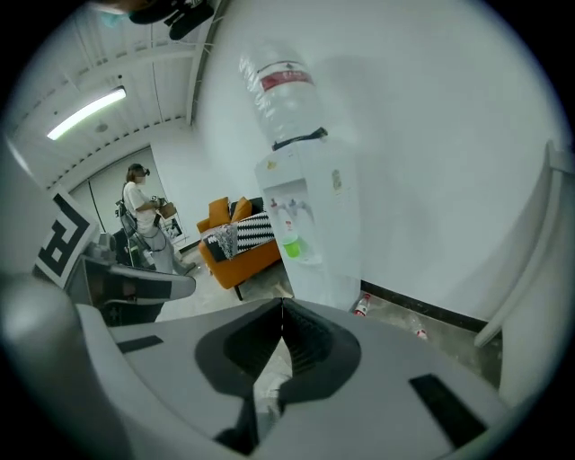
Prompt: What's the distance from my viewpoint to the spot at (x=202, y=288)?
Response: 129.8 centimetres.

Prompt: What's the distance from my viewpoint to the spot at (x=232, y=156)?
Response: 138.3 centimetres.

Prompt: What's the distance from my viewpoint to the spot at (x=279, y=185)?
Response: 49.9 centimetres.

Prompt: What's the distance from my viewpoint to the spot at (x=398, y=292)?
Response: 55.7 centimetres.

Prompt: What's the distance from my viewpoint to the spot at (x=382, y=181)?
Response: 44.8 centimetres.

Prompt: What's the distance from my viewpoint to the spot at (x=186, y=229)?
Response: 251.5 centimetres.

